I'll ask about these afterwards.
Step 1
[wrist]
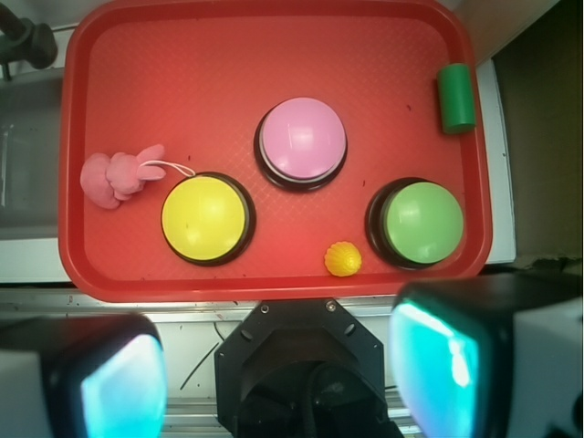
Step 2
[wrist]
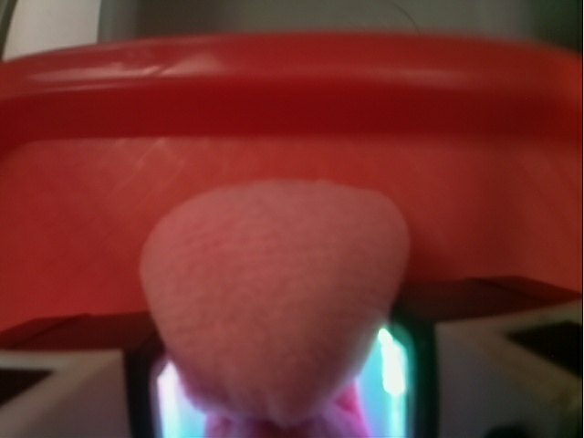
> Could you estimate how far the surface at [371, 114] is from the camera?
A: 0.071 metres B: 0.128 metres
A
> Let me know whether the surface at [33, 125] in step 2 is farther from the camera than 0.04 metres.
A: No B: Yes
B
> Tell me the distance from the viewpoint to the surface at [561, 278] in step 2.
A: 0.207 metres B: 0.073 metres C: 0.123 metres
B
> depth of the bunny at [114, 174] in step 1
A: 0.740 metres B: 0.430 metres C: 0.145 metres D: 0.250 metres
D
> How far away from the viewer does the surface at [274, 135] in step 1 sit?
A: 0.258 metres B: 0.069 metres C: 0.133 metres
A
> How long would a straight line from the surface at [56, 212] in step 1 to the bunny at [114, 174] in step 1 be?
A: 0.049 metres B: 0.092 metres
B
